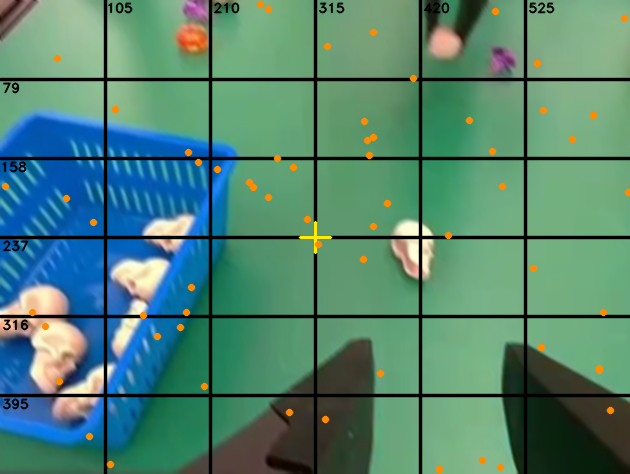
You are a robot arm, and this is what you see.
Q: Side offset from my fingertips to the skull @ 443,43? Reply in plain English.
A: Relative to the jaws, the side-to-side position of the skull @ 443,43 is 2.8 cm right.
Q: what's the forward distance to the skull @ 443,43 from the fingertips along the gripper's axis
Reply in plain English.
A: The forward offset of the skull @ 443,43 from the gripper's fingertips along the gripper's axis is 34.0 cm.
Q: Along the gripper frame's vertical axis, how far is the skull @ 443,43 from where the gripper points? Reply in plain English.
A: For the arm to point straight at the skull @ 443,43, its up/down shift in the gripper's own frame is 7.2 cm up.
